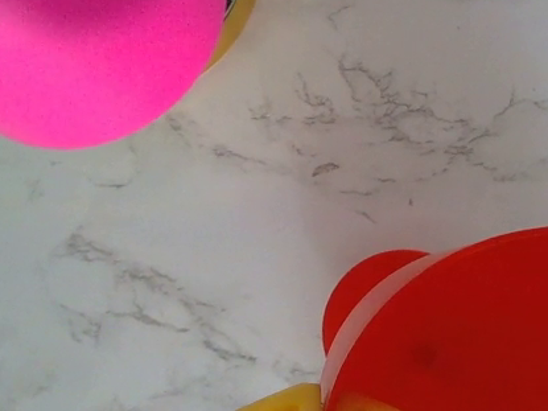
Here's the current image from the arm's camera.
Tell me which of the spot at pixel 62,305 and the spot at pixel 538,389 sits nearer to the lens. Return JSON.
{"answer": "spot at pixel 538,389"}

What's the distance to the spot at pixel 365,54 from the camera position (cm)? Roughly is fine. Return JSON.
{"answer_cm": 28}

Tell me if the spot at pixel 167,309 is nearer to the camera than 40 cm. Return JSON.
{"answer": true}

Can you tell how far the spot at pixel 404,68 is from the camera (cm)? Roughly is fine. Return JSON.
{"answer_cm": 28}

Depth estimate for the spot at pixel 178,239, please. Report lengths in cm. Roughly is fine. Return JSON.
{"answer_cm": 29}

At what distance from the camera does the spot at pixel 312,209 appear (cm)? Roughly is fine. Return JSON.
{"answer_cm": 28}

